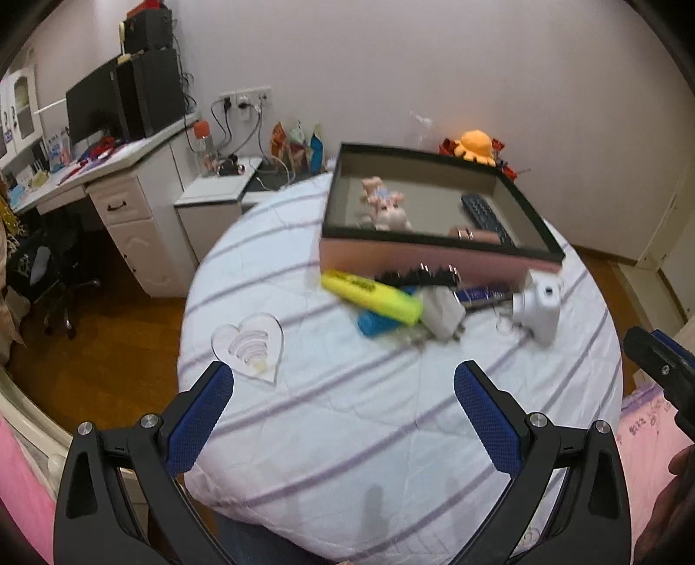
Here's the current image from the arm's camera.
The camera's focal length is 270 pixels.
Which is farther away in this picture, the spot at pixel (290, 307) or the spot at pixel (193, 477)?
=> the spot at pixel (290, 307)
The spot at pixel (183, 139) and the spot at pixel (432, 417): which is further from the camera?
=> the spot at pixel (183, 139)
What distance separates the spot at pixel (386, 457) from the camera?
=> 158 mm
